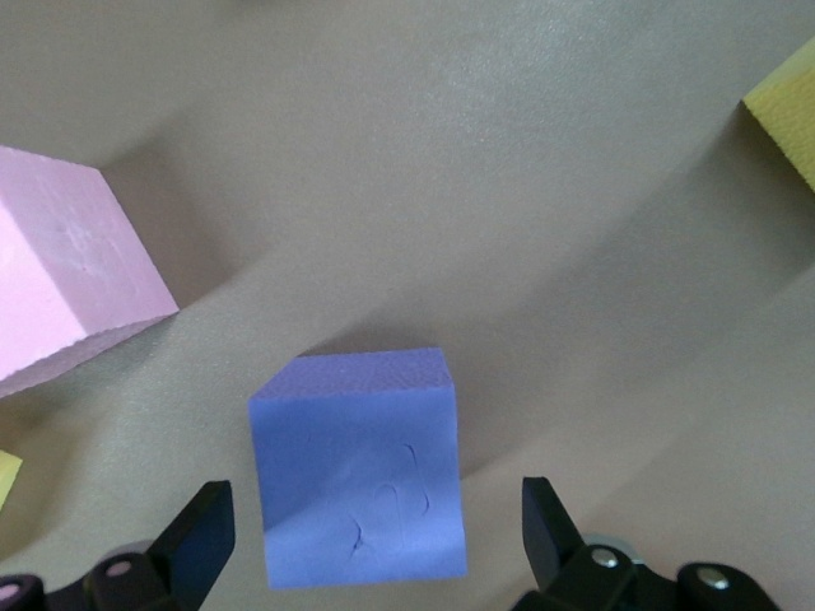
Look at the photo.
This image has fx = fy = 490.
- Is it false or true that the yellow block near (782, 101) lies on the side of the blue block near (354, 439) opposite the left?
= true
- If the yellow block near (782, 101) and the blue block near (354, 439) were packed into a tray keeping their left-to-right order from the photo, which end would the yellow block near (782, 101) go in, left or right?
= right
